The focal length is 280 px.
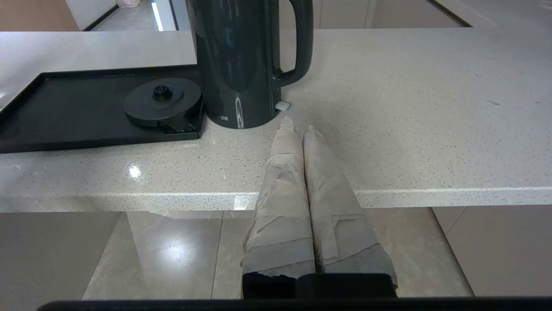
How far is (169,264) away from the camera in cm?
114.8

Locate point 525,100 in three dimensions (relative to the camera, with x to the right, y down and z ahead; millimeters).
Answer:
(477, -109, 527)

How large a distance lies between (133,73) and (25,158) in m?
0.260

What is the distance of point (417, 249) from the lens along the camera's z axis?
1191 millimetres

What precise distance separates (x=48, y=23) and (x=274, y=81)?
2834 millimetres

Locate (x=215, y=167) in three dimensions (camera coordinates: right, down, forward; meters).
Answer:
(-0.088, 0.014, 0.397)

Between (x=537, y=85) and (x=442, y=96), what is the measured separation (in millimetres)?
213

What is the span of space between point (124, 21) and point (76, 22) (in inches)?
32.32

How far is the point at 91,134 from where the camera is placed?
0.444m

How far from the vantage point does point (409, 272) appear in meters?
1.128

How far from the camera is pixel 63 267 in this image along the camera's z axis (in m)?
0.994

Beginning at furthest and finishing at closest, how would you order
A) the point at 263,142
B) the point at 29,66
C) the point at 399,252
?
the point at 399,252
the point at 29,66
the point at 263,142

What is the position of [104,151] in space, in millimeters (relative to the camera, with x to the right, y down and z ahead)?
(-263, -9, 419)

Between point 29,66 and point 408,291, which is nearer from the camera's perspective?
point 29,66

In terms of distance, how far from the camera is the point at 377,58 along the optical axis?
65.4 cm

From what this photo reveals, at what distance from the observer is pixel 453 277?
43.95 inches

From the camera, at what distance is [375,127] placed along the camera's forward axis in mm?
471

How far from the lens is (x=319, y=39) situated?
0.733m

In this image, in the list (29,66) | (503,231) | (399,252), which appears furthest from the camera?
(399,252)

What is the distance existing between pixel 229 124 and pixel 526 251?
984 millimetres

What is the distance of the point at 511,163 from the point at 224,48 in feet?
1.490

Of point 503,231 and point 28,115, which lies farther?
point 503,231
